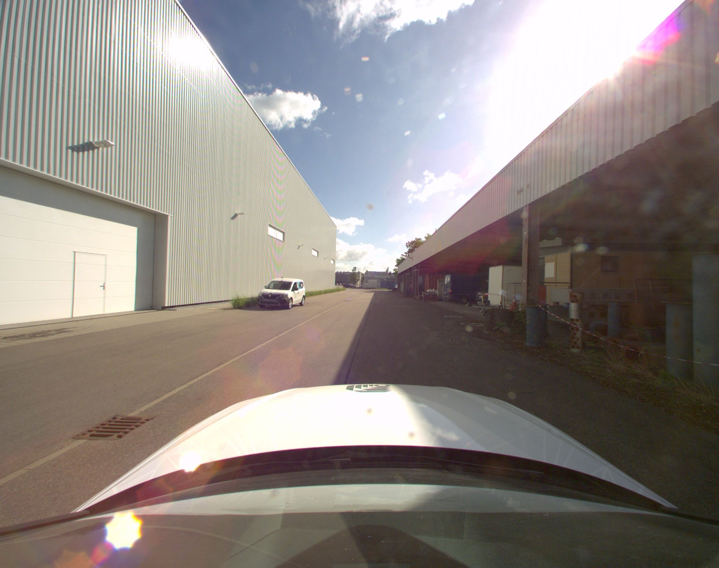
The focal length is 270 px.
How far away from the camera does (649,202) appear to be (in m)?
11.2

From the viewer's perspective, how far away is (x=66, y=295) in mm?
9116

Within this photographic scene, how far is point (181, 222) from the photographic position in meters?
13.4

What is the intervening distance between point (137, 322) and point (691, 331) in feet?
44.2

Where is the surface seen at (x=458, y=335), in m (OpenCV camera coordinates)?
(2.74, 1.53, 7.86)

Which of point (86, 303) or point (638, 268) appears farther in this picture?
point (86, 303)

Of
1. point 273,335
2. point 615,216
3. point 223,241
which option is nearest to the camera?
point 273,335

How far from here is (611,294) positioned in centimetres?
666

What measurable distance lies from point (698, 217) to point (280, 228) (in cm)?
2785

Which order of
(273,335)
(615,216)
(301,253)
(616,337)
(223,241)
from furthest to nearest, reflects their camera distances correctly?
1. (301,253)
2. (223,241)
3. (615,216)
4. (273,335)
5. (616,337)

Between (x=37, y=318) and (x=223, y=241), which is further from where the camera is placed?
(x=223, y=241)

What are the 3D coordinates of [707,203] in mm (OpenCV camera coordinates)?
(13563, -3092, 10647)

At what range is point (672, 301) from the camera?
451cm

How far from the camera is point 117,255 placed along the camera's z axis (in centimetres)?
1085

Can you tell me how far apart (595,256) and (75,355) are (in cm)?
1417

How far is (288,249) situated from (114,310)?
756 inches

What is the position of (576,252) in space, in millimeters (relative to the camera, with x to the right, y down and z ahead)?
(7089, -992, 9007)

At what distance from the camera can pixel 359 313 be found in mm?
14206

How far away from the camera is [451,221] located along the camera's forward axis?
54.0ft

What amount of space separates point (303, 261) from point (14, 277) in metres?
27.5

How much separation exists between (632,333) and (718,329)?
2.07 metres

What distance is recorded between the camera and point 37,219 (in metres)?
8.29

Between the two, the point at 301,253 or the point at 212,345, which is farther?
the point at 301,253
